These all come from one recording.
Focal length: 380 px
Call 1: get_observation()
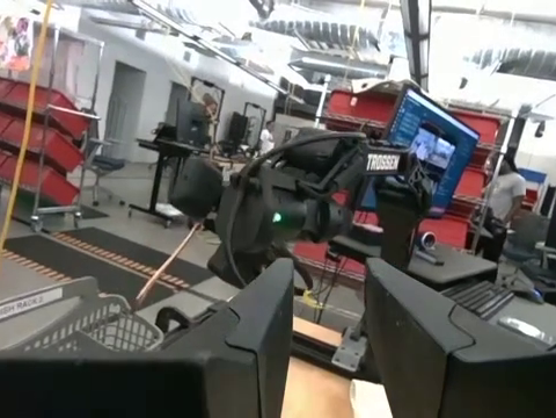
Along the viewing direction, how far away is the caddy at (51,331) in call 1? 0.43 metres
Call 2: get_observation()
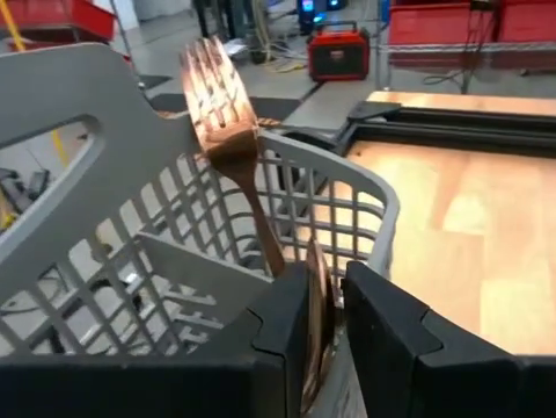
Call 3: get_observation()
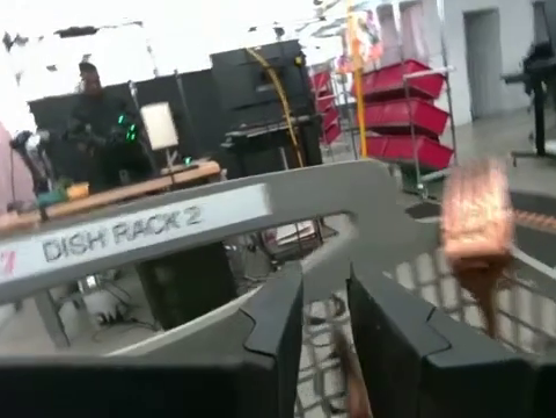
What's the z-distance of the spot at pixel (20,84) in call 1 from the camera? 3.48 metres
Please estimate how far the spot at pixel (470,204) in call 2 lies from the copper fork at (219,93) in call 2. 0.23 metres
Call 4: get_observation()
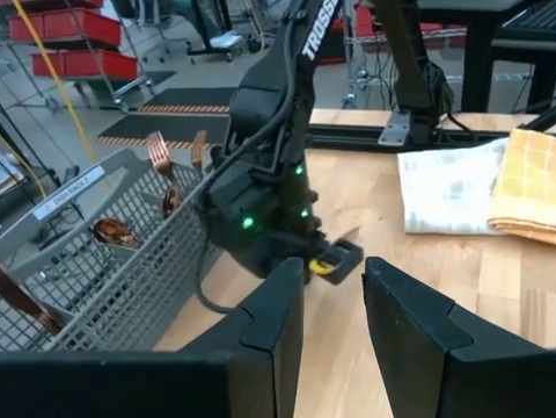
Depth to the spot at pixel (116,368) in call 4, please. 0.04 metres
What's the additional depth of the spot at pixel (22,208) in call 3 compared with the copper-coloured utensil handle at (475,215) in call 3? 2.11 metres
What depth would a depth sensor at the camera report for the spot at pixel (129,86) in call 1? 5.12 metres
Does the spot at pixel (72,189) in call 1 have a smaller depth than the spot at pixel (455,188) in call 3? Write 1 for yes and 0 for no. 0
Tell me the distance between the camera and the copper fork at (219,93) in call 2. 0.16 metres
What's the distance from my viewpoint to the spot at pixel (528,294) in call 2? 0.22 metres
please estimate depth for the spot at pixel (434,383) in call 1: 0.07 metres
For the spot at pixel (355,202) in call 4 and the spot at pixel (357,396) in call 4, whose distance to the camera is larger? the spot at pixel (355,202) in call 4
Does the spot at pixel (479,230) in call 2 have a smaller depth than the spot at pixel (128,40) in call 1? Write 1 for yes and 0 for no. 1
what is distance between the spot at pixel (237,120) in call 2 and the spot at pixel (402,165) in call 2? 0.24 metres
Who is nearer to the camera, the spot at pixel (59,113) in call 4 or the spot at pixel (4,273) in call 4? the spot at pixel (4,273) in call 4
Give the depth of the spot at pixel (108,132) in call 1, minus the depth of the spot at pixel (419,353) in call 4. 5.04 metres
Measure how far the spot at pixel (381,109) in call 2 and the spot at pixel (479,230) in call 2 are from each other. 0.23 metres
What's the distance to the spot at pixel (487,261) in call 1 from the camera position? 1.50 metres
